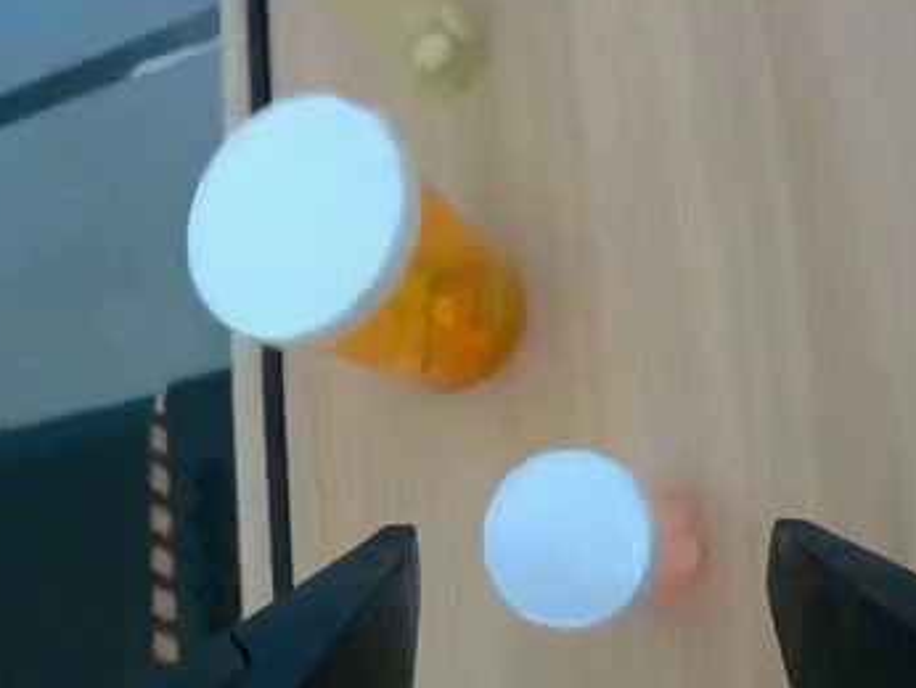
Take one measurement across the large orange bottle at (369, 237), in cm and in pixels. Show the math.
Real size ≈ 7.1 cm
Opposite edges: (196, 191), (516, 277)
Size in the image = sqrt((516 - 196)^2 + (277 - 191)^2) = 331 px
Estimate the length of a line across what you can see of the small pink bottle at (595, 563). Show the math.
Real size ≈ 2.5 cm
Opposite edges: (595, 453), (595, 625)
Size in the image = 625 - 453 = 172 px
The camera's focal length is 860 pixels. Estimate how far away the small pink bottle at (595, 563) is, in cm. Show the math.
Depth = focal length * real size / size in the image = 860 * 2.5 / 172 = 12.5 cm
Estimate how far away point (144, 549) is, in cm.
129.9
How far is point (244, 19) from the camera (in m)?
0.260
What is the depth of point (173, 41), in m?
1.482
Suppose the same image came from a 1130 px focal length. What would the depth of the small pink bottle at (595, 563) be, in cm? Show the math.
Depth = focal length * real size / size in the image = 1130 * 2.5 / 172 = 16.4 cm
